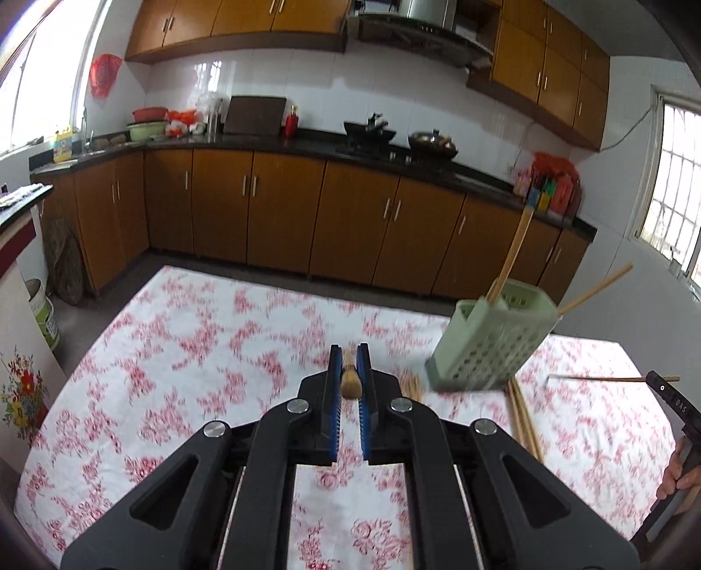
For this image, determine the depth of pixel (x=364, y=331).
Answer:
38.2 cm
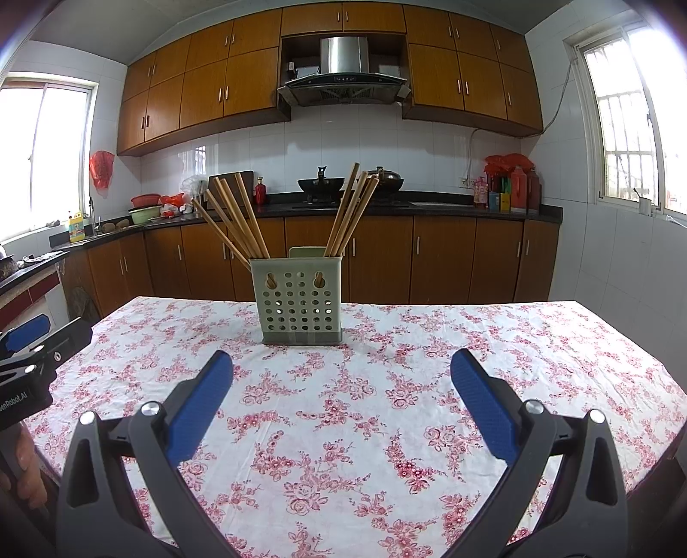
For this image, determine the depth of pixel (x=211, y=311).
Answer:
50.6 cm
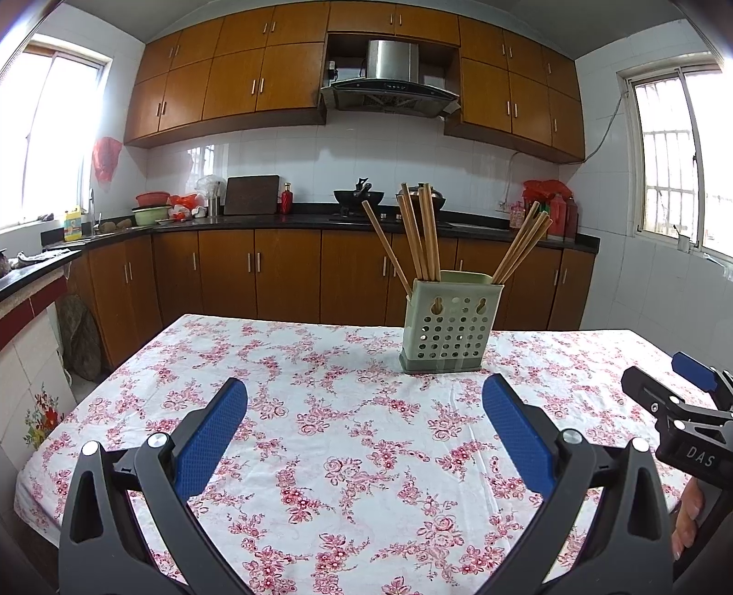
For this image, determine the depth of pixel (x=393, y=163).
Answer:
189.9 cm
